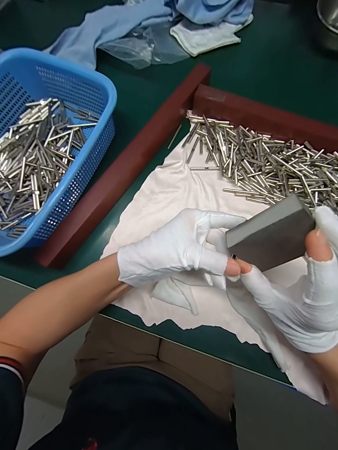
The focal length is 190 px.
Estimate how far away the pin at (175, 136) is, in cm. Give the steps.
Opposite edges: (181, 124), (167, 149)
Real span ≈ 5.0 cm
Apparent span = √((181 - 167)² + (149 - 124)²) = 29 px
Distance from the camera = focal length × real span / apparent span = 190 × 5.0 / 29 = 32.8 cm
